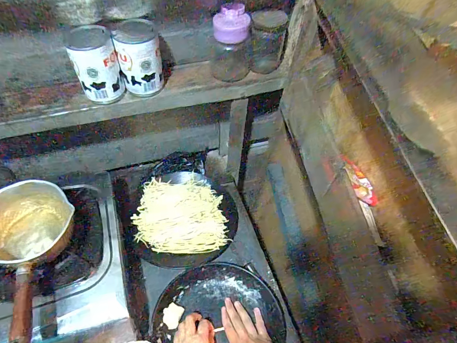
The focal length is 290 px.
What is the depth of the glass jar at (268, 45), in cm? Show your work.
Endpoints: (270, 9), (266, 74)
True size ≈ 12.2 cm
Apparent size = √((270 − 266)² + (74 − 9)²) = 65 px
Distance from the camera = focal length × true size / apparent size = 290 × 12.2 / 65 = 54.4 cm
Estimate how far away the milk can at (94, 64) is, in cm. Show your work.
Endpoints: (83, 25), (107, 104)
True size ≈ 14.2 cm
Apparent size = √((107 − 83)² + (104 − 25)²) = 83 px
Distance from the camera = focal length × true size / apparent size = 290 × 14.2 / 83 = 49.6 cm
